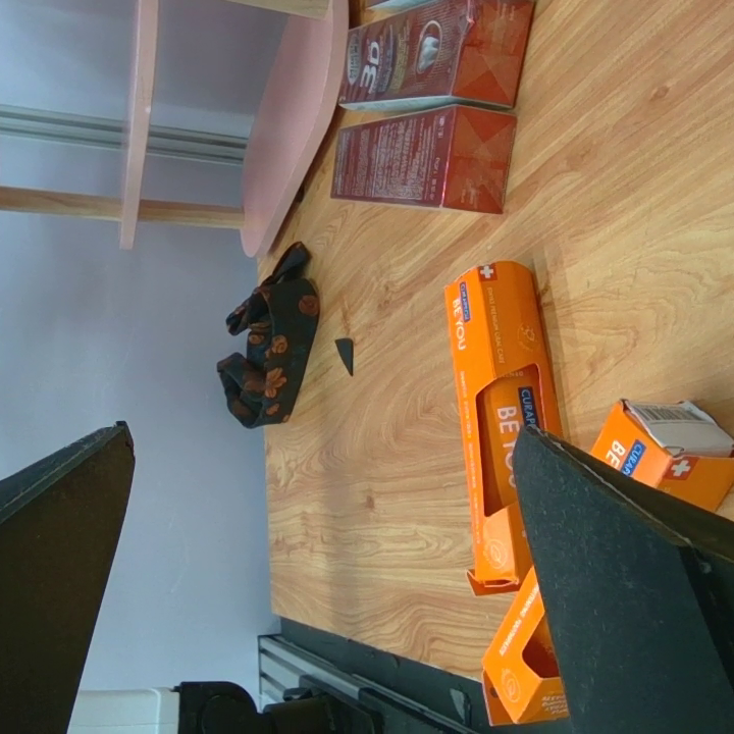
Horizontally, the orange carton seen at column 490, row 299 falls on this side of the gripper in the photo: right
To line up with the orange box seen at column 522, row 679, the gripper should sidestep right.
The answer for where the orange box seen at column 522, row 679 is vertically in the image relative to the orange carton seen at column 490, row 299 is down.
